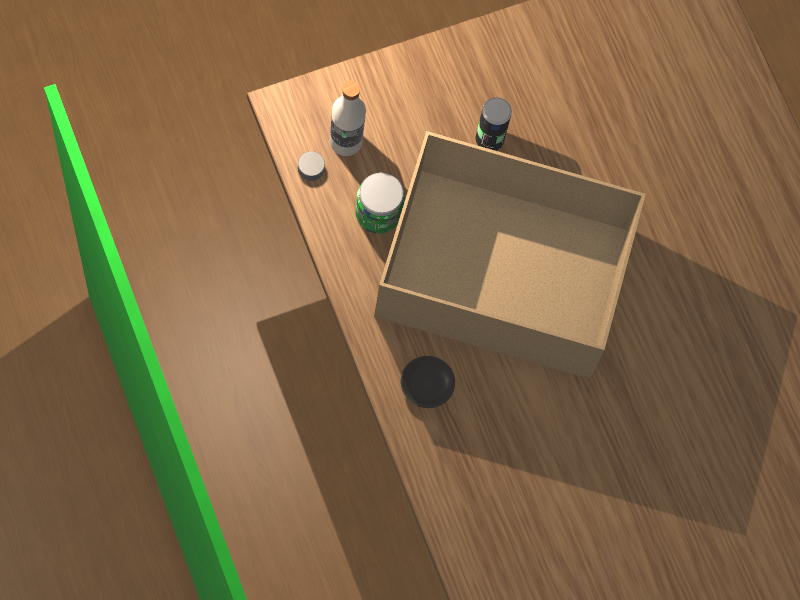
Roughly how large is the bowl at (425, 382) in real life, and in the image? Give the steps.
Actual span ≈ 9.4 cm
Edges: (401, 382), (454, 382)
Span in pixels = 454 − 401 = 53 px
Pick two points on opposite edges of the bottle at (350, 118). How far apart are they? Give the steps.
Actual span ≈ 5.7 cm
Edges: (332, 116), (364, 120)
Span in pixels = √((364 − 332)² + (120 − 116)²) = 32 px
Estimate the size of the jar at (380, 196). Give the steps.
Actual span ≈ 11.3 cm
Edges: (372, 232), (386, 174)
Span in pixels = √((386 − 372)² + (232 − 174)²) = 60 px
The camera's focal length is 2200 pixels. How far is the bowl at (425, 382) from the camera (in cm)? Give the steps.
Distance from the camera = focal length × actual span ÷ span in pixels = 2200 × 9.4 ÷ 53 = 390.2 cm
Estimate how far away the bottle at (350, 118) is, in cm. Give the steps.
Distance from the camera = focal length × actual span ÷ span in pixels = 2200 × 5.7 ÷ 32 = 391.9 cm
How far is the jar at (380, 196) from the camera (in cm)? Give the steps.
Distance from the camera = focal length × actual span ÷ span in pixels = 2200 × 11.3 ÷ 60 = 414.3 cm
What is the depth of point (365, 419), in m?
4.714
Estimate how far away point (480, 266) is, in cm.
396.8
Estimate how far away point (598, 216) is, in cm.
398.9
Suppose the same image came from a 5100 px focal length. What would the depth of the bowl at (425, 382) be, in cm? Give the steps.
Distance from the camera = focal length × actual span ÷ span in pixels = 5100 × 9.4 ÷ 53 = 904.5 cm
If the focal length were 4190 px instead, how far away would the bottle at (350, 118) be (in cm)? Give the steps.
Distance from the camera = focal length × actual span ÷ span in pixels = 4190 × 5.7 ÷ 32 = 746.3 cm
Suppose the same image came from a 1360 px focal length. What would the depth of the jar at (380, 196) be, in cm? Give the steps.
Distance from the camera = focal length × actual span ÷ span in pixels = 1360 × 11.3 ÷ 60 = 256.1 cm
